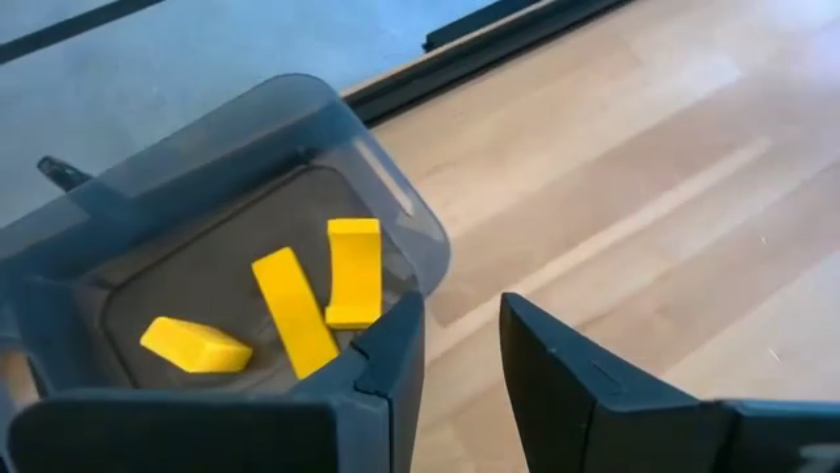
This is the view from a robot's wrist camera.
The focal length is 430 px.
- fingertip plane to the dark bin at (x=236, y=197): 18 cm.
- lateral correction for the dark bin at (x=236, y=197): Left 13 cm.
